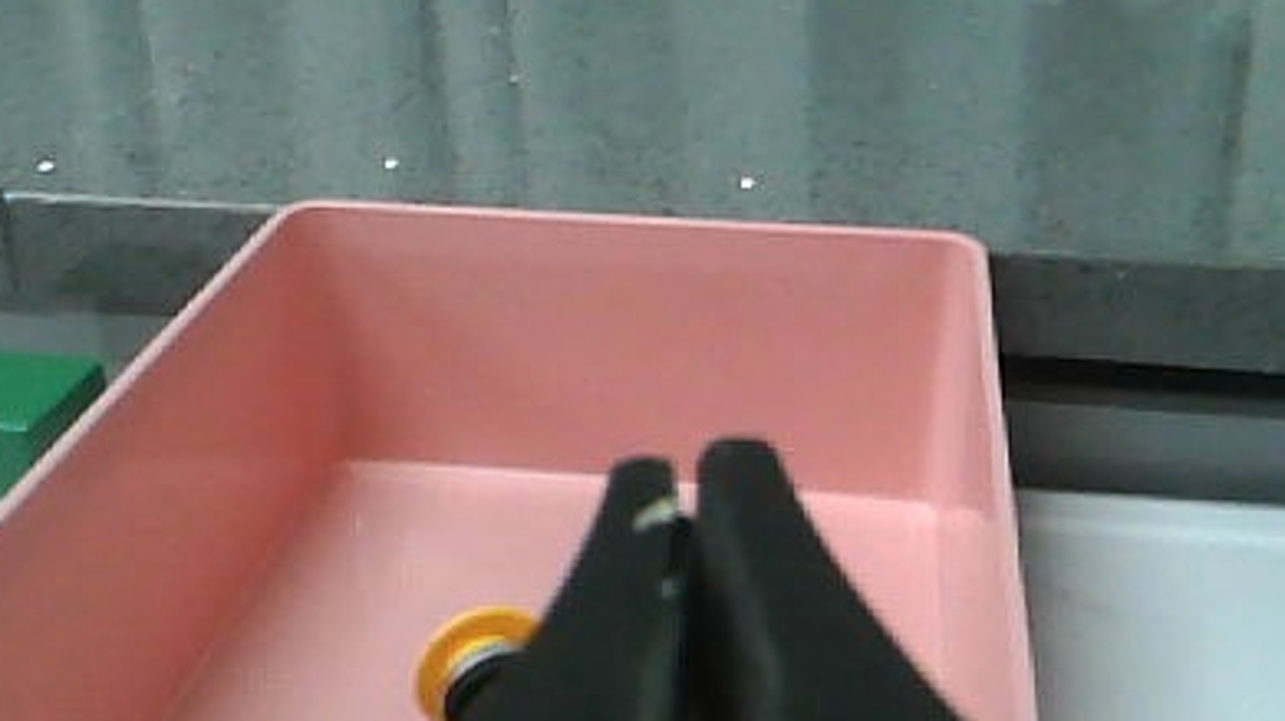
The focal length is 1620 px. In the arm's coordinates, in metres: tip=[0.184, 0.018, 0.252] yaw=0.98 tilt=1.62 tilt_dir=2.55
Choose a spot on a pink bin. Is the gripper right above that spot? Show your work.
Pink bin: at (136, 712)
Going straight down, the gripper lands: below the picture
Gap right in the picture ≈ -0.146 m
Gap up in the picture ≈ 0.271 m
Picture right, in the arm's axes = (cos(yaw), sin(yaw)) = (cos(0.98), sin(0.98)) = (0.557, 0.830)
Picture up, in the arm's axes = (-sin(yaw), cos(yaw)) = (-0.830, 0.557)
Move = gap right × picture right + gap up × picture up = -0.146 × (0.557, 0.830) + 0.271 × (-0.830, 0.557) = (-0.306, 0.030) m
Target = tip + move = (0.184, 0.018) + (-0.306, 0.030) = (-0.122, 0.048) m
Distance to move = √((-0.306)² + 0.030²) = 0.307 m
Lined up (within 0.02 m)? 0.307 ≥ 0.02, so no
